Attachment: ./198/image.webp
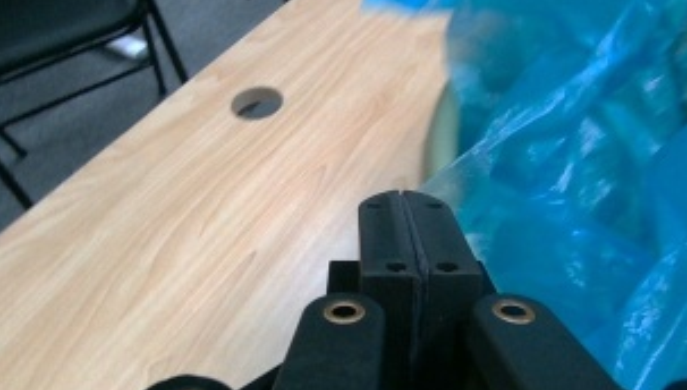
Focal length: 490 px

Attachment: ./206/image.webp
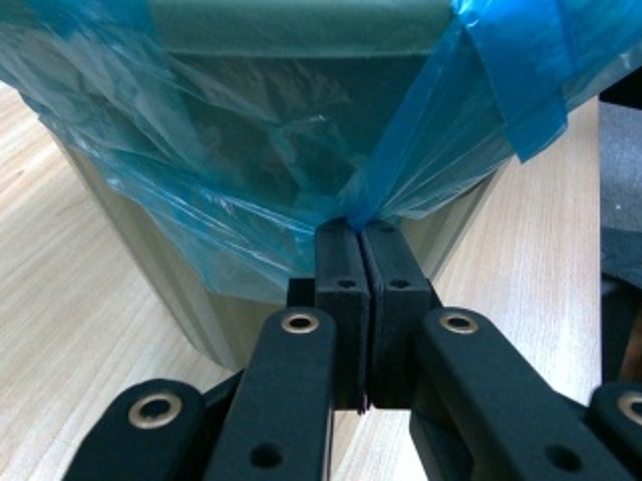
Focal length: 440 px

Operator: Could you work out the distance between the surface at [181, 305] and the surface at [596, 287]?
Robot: ~0.248 metres
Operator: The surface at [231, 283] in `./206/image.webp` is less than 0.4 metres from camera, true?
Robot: Yes
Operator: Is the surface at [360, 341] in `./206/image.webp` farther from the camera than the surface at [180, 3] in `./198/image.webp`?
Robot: No
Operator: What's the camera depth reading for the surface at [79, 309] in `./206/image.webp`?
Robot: ~0.251 metres
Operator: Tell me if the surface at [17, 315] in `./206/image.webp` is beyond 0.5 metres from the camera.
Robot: No
